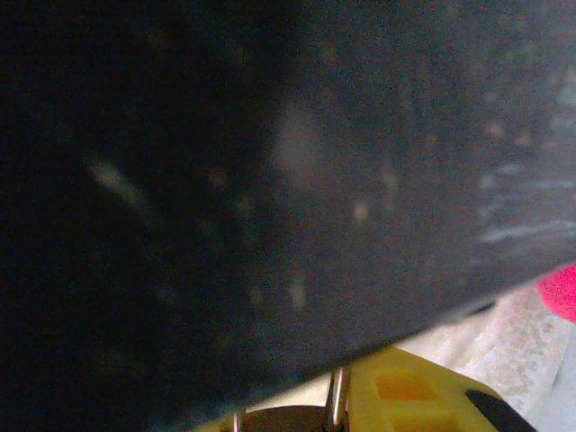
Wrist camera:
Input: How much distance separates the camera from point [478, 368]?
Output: 27.1 cm
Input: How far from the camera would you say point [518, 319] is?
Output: 30.1 cm
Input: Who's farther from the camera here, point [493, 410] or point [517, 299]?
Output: point [517, 299]
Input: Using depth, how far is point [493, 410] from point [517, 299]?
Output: 28.0 cm
